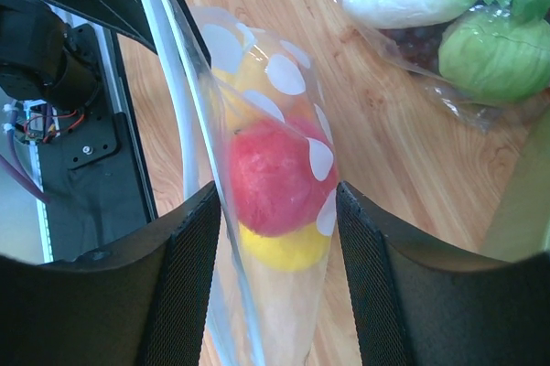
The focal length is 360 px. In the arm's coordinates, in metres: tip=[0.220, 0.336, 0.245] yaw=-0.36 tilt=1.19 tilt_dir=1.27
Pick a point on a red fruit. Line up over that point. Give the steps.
Red fruit: at (278, 194)
Where the gripper would land: (297, 215)
Offset right in the image ~ -0.010 m
Offset up in the image ~ 0.011 m
Image right, in the arm's axes = (cos(yaw), sin(yaw)) = (cos(-0.36), sin(-0.36)) = (0.936, -0.352)
Image up, in the arm's axes = (-sin(yaw), cos(yaw)) = (0.352, 0.936)
Move = offset right * image right + offset up * image up = -0.010 * (0.936, -0.352) + 0.011 * (0.352, 0.936) = (-0.005, 0.014) m
New position = tip + move = (0.220, 0.336) + (-0.005, 0.014) = (0.215, 0.350) m
Distance to move = sqrt((-0.005)**2 + 0.014**2) = 0.015 m
Lined up to begin with (within 0.02 m)? 0.015 < 0.02, so yes
